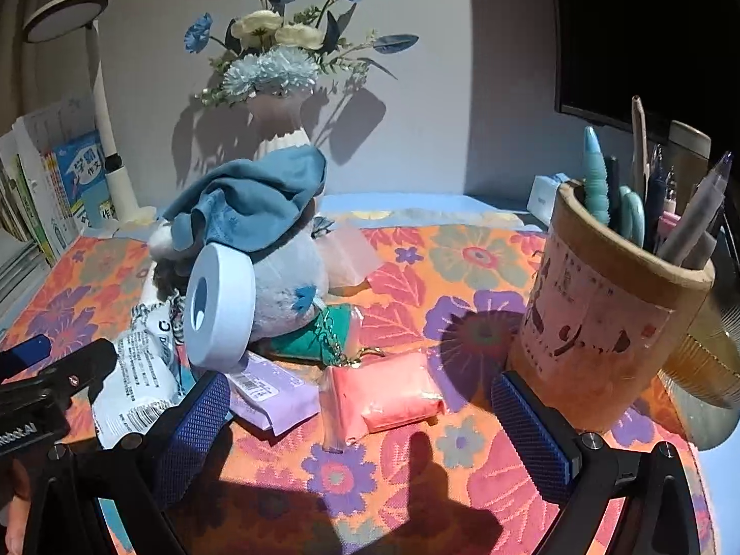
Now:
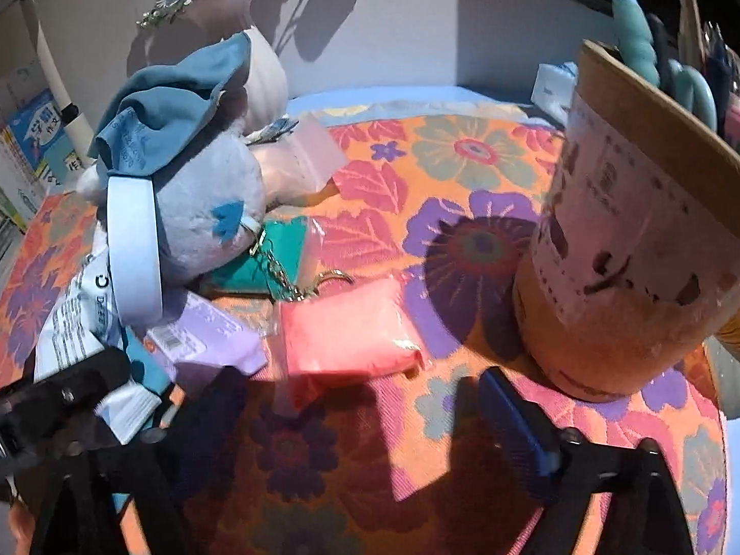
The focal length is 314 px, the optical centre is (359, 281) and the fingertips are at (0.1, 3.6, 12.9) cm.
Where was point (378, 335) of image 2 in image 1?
[412, 389]
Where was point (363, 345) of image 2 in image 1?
[402, 396]
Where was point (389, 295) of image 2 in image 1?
[420, 362]
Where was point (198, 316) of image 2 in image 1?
[265, 369]
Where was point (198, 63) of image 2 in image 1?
[284, 169]
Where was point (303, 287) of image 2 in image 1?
[349, 357]
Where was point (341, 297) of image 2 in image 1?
[382, 363]
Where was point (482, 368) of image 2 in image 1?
[484, 418]
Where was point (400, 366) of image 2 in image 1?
[427, 412]
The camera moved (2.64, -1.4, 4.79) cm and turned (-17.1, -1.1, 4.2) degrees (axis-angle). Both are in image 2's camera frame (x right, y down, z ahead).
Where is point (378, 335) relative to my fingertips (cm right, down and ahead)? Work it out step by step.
Match in image 1: (412, 389)
Lens distortion: too large to triangulate
Depth ~ 11.8 cm
Right of the camera = (x - centre x) * depth / focal length = (378 - 359) * 11.8 / 314 = 0.7 cm
Down from the camera = (y - centre y) * depth / focal length = (335 - 281) * 11.8 / 314 = 2.0 cm
From the fingertips = (right, down, depth) - fingertips = (0.7, 2.0, 11.8) - (0.1, 3.6, 12.9) = (0.6, -1.6, -1.1) cm
Between the fingers? no
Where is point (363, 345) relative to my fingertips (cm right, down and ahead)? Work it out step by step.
Match in image 1: (402, 396)
Lens distortion: too large to triangulate
Depth ~ 11.7 cm
Right of the camera = (x - centre x) * depth / focal length = (363 - 359) * 11.7 / 314 = 0.1 cm
Down from the camera = (y - centre y) * depth / focal length = (345 - 281) * 11.7 / 314 = 2.4 cm
From the fingertips = (right, down, depth) - fingertips = (0.1, 2.4, 11.7) - (0.1, 3.6, 12.9) = (0.0, -1.2, -1.2) cm
Between the fingers? maybe
